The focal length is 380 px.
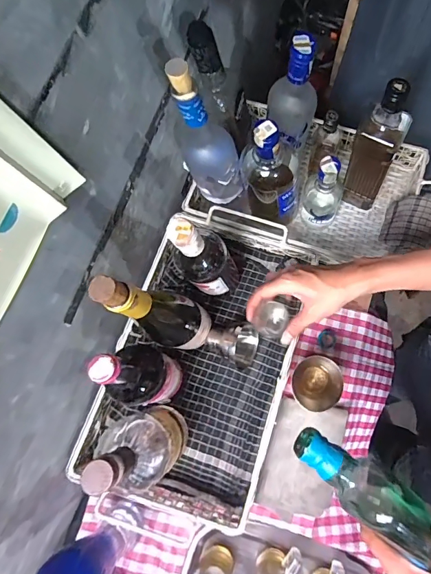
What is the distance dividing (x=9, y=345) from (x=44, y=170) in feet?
0.56

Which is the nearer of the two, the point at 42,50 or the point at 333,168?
the point at 42,50

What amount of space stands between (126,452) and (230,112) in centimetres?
47.1

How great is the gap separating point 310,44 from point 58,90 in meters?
0.27

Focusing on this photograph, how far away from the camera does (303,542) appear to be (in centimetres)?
62.7

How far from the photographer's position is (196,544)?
0.66m

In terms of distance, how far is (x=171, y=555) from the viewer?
0.68 metres

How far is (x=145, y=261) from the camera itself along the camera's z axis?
64.4 centimetres

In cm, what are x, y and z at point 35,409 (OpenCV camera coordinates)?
(-18.8, 12.8, 49.8)

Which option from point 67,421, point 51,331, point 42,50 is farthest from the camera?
point 67,421

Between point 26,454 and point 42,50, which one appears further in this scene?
point 26,454

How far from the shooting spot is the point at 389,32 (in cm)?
52.7

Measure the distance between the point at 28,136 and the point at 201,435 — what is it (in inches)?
19.45

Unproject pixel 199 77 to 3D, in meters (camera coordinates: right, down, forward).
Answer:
(-0.015, -0.295, 0.512)

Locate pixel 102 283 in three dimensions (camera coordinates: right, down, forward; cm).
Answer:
(-8.5, -0.8, 34.2)

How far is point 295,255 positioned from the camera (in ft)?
2.10

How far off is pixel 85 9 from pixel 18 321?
0.971ft

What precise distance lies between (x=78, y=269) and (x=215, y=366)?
11.41 inches

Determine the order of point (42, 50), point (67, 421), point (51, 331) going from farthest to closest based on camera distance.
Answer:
1. point (67, 421)
2. point (51, 331)
3. point (42, 50)

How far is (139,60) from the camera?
44.2 cm

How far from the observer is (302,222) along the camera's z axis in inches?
27.03

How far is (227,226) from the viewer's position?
634 millimetres

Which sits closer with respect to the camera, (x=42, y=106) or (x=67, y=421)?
(x=42, y=106)
